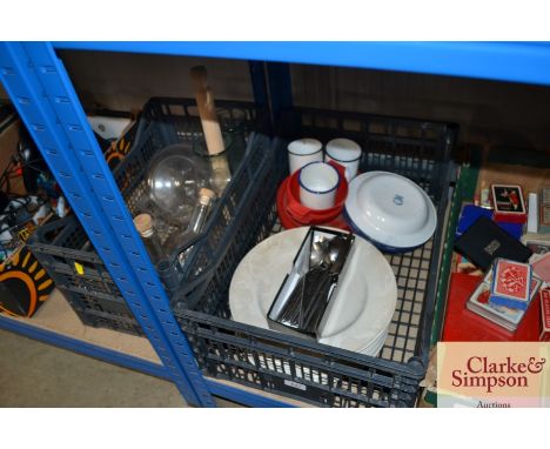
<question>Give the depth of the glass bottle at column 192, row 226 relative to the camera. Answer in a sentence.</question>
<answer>It's about 4.2 feet away.</answer>
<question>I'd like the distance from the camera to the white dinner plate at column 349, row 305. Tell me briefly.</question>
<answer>4.0 feet.</answer>
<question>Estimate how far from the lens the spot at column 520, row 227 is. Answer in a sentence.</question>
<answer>I'd estimate 4.5 feet.</answer>
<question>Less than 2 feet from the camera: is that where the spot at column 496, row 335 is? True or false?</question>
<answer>false</answer>
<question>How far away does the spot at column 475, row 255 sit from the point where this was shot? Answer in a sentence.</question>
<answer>It's about 4.4 feet away.</answer>
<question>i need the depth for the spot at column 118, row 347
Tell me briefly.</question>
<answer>4.5 feet or so.</answer>
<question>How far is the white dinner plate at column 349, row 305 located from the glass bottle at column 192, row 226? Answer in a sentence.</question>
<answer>It comes to 1.0 feet.</answer>
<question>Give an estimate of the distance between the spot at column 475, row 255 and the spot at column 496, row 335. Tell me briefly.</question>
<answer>Estimated: 0.5 feet.</answer>
